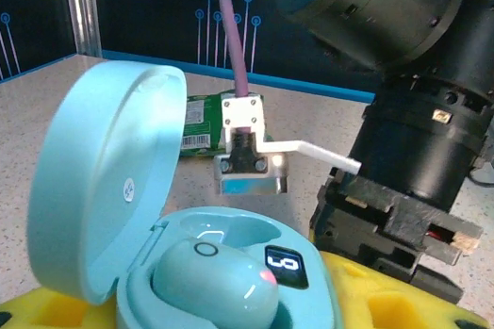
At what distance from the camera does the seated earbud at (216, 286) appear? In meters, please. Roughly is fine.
0.05 m
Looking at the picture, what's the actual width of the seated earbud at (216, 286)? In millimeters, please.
12 mm
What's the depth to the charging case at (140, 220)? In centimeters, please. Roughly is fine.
9 cm
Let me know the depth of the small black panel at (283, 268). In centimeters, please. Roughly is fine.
7 cm
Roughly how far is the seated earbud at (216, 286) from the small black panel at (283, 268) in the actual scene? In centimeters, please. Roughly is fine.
2 cm
